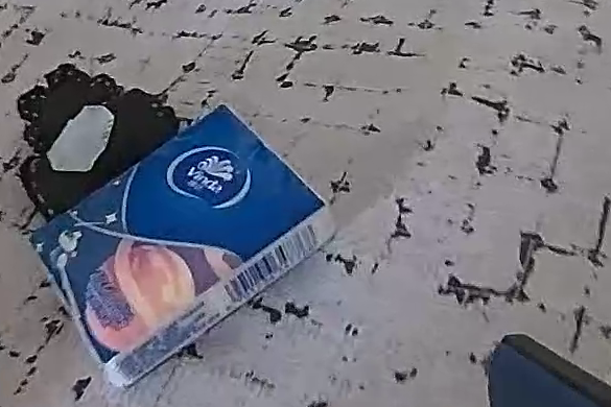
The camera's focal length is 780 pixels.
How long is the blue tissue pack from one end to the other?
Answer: 7.1 centimeters.
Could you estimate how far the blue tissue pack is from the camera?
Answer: 20.5 centimeters.
